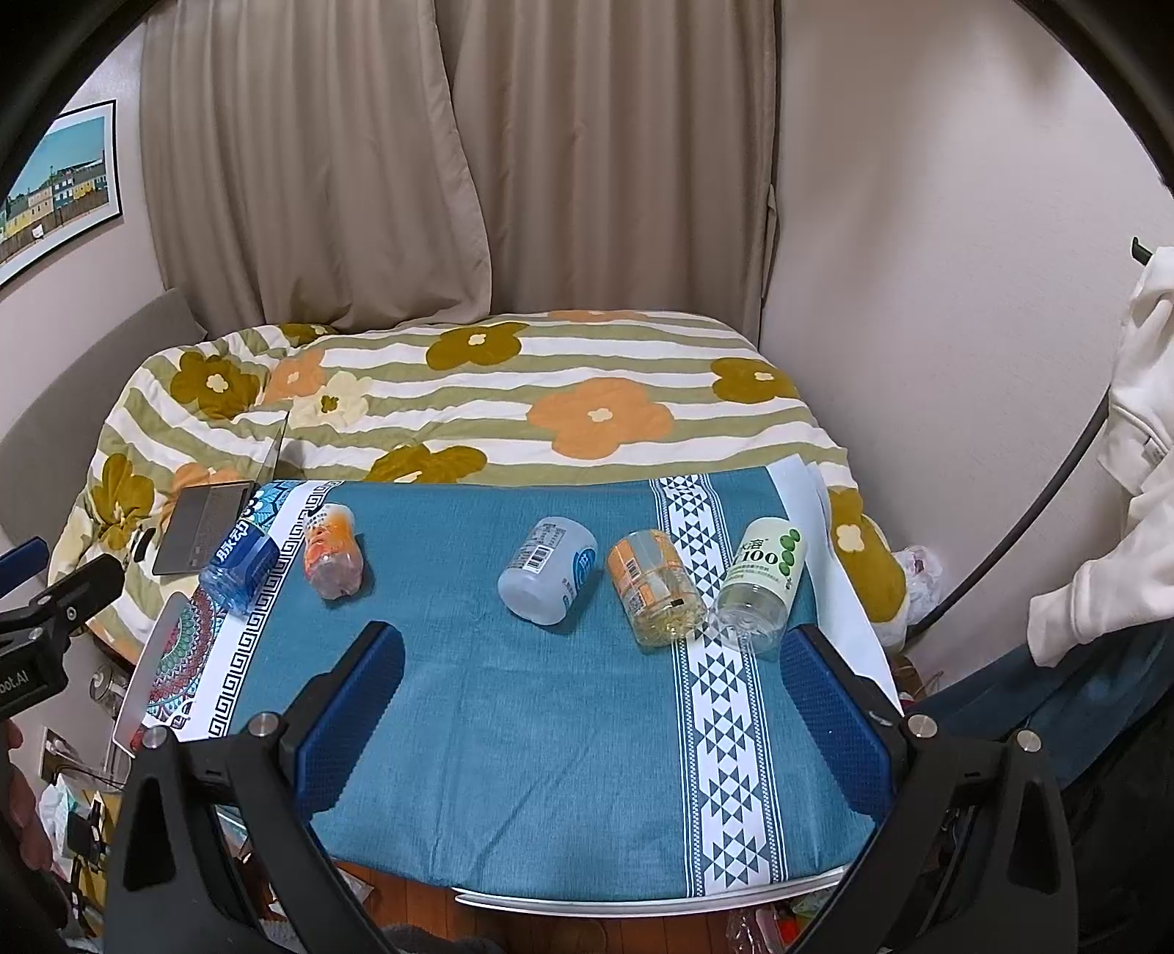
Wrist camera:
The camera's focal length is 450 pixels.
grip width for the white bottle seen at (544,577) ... 5.8 cm.
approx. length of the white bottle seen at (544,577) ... 9.0 cm.
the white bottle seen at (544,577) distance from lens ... 33.6 cm.
